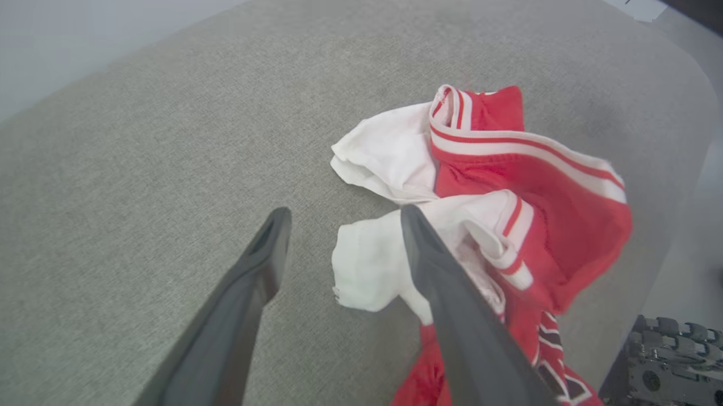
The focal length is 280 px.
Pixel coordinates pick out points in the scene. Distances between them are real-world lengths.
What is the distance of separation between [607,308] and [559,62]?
9.46 inches

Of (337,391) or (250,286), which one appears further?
(337,391)

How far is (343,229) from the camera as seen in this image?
17.7 cm

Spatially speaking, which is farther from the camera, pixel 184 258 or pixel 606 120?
pixel 606 120

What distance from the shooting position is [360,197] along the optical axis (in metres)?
0.197

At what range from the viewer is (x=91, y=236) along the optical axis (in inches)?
6.93

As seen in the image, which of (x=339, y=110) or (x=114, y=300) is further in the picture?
(x=339, y=110)

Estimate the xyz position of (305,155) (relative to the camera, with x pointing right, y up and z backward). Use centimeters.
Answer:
(-4.2, 3.6, -20.8)

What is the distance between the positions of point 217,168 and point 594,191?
0.224 m

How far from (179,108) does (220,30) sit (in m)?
0.122

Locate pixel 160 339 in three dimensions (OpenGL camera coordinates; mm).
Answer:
(-114, -78, -154)

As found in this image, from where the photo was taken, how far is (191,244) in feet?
0.580

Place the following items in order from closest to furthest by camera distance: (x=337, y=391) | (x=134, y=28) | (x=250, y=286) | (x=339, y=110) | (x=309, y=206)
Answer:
(x=250, y=286) < (x=337, y=391) < (x=309, y=206) < (x=339, y=110) < (x=134, y=28)

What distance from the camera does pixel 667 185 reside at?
0.752 ft

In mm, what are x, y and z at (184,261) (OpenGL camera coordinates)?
(-111, -37, -172)

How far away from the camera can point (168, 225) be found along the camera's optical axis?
18.1 centimetres

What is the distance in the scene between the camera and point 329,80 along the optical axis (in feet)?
0.801

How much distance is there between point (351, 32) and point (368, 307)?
26.5 centimetres

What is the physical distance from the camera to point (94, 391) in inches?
5.55

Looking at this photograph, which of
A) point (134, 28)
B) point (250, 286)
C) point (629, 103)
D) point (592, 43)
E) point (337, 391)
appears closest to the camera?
point (250, 286)

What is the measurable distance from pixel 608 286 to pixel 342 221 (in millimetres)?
197

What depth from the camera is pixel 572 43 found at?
29.4cm

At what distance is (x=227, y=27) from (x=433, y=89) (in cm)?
23.3
